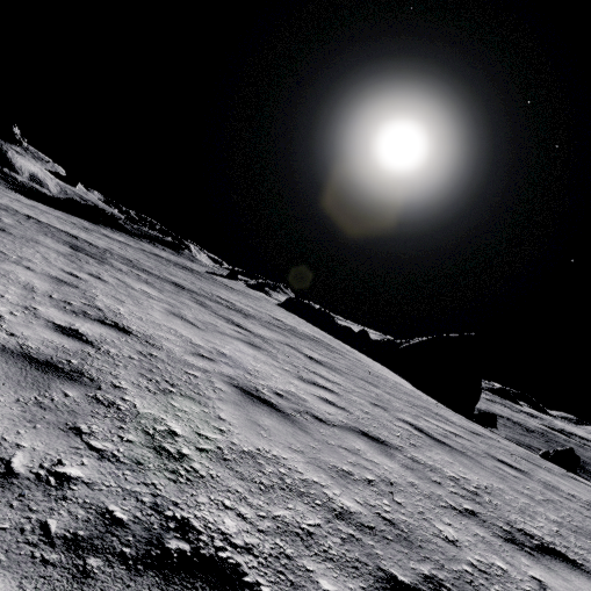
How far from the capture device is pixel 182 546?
1.76m

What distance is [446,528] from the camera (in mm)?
3384

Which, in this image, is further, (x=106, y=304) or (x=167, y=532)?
(x=106, y=304)

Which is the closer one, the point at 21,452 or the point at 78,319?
the point at 21,452

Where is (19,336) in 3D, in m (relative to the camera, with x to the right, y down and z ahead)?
(-2.62, 0.39, 3.34)

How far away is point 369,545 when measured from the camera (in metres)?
2.55

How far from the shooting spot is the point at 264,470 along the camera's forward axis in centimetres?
292

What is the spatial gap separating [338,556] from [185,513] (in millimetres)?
1005

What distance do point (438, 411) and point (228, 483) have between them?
10311mm

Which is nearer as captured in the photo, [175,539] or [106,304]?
[175,539]

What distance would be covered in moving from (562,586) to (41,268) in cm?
845

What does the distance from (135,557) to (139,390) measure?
1955 millimetres

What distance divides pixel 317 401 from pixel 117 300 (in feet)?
14.0

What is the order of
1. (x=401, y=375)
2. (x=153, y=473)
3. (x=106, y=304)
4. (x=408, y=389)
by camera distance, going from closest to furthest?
(x=153, y=473) < (x=106, y=304) < (x=408, y=389) < (x=401, y=375)

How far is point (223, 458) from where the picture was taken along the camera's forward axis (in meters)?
2.82

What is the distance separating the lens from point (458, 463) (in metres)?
5.93

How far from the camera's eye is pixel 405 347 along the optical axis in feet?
109

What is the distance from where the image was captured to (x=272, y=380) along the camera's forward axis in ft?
20.1

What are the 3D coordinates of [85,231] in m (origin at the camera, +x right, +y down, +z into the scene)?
(-13.87, -4.13, 23.83)

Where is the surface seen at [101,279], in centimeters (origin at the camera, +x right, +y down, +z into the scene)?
(-461, -36, 855)

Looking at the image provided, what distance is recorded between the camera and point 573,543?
4489mm

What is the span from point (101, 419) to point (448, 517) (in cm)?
337

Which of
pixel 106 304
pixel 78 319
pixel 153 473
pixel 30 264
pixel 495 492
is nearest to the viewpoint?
pixel 153 473
